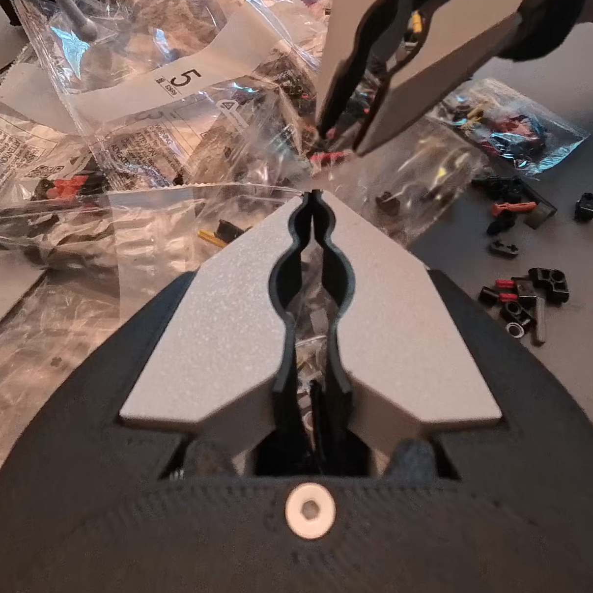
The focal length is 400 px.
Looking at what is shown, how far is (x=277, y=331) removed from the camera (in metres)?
0.08

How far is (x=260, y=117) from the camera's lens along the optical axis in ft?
0.80

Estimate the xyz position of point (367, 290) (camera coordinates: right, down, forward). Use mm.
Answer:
(16, -2, 89)

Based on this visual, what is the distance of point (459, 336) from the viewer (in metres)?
0.08

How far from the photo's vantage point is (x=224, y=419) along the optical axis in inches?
2.72

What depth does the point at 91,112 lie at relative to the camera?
0.23 m

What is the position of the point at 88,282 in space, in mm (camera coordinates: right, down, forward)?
(-109, -11, 216)

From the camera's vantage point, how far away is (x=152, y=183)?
219mm

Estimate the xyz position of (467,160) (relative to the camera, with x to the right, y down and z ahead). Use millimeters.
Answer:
(110, -89, 237)

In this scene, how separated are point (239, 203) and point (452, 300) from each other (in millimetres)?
153

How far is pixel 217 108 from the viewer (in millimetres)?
240

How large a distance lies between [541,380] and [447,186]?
0.617ft

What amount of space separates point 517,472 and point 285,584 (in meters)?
0.04

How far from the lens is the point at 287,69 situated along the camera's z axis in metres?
0.25

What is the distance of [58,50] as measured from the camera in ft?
0.82
